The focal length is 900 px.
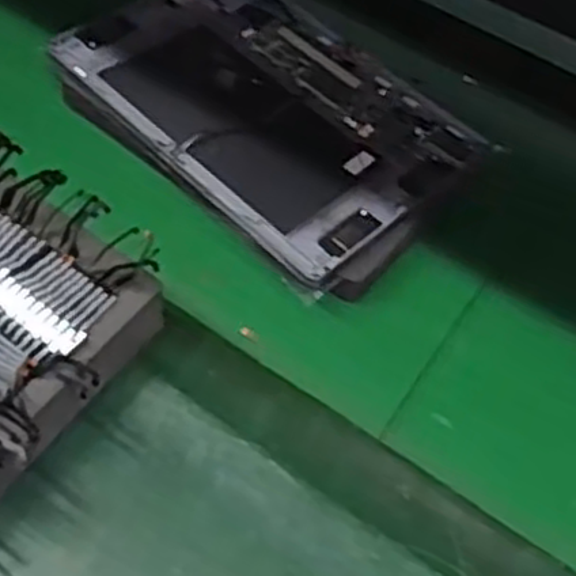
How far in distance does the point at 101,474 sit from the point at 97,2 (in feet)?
1.579

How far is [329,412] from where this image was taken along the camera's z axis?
0.475m

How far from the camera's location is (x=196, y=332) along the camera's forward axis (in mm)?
490

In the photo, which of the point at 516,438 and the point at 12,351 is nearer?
the point at 12,351

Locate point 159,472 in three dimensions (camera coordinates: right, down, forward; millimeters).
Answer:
(-62, 88, 453)

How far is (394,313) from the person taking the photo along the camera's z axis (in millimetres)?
524

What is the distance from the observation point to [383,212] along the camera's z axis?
20.94 inches

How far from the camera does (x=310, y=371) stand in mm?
488

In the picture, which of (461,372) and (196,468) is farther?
(461,372)

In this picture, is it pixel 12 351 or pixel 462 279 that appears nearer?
pixel 12 351

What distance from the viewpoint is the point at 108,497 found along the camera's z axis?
446 millimetres

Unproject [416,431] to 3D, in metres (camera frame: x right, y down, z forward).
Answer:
(0.068, 0.074, 0.485)

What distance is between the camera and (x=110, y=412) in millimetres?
465

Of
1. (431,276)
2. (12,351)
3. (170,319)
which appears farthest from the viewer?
(431,276)

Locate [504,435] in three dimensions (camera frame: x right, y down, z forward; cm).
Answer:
(11.8, 7.9, 50.1)

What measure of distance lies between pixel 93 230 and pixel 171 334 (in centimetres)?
7.0

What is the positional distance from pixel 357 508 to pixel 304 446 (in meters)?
0.040

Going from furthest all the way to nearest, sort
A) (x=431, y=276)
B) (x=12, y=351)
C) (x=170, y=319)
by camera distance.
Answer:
(x=431, y=276) > (x=170, y=319) > (x=12, y=351)

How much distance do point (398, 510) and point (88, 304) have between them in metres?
0.179

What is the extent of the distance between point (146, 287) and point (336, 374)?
0.113 m

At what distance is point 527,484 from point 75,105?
372 mm

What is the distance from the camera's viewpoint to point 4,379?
42.6cm

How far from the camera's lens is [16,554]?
43.0cm
